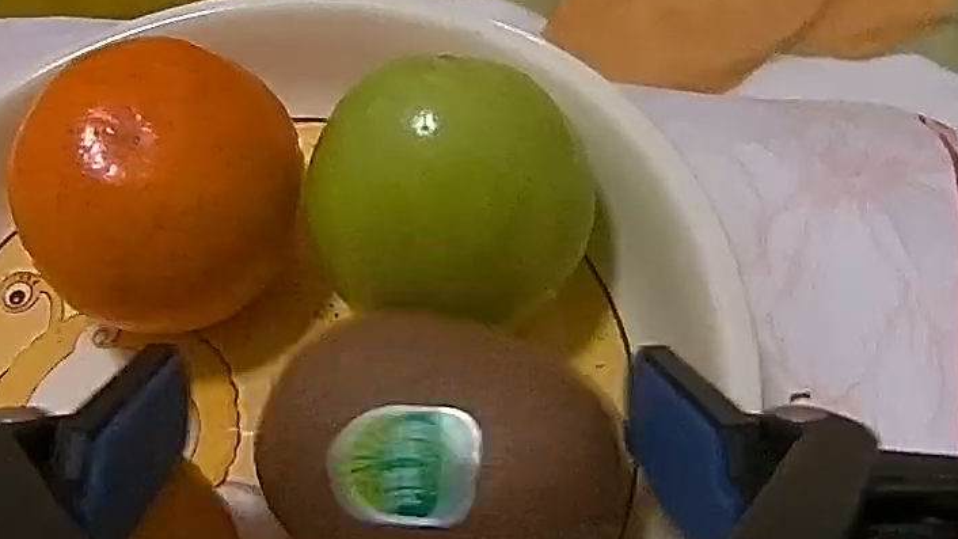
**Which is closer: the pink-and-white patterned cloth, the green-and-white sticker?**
green-and-white sticker

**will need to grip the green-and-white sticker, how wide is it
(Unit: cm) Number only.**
2.0

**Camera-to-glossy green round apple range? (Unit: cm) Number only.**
17.5

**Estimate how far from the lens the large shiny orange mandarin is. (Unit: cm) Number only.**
18.9

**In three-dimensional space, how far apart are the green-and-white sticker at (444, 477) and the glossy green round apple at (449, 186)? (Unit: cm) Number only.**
6.0

